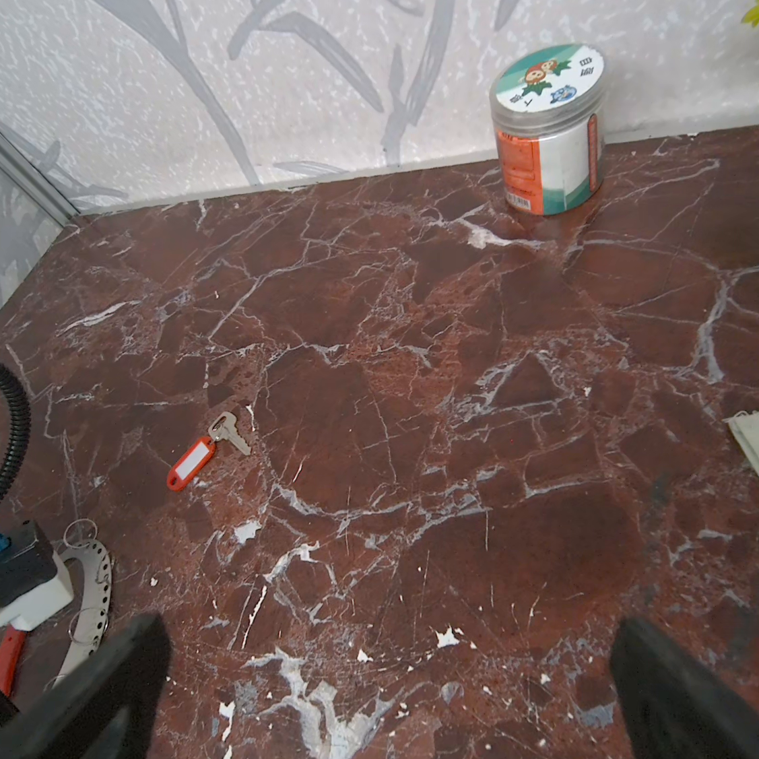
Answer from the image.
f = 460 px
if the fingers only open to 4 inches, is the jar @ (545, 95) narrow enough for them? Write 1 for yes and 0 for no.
1
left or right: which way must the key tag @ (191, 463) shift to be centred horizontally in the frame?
right
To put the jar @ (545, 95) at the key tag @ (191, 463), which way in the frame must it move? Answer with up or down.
down
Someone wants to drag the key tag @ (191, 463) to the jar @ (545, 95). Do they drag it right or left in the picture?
right
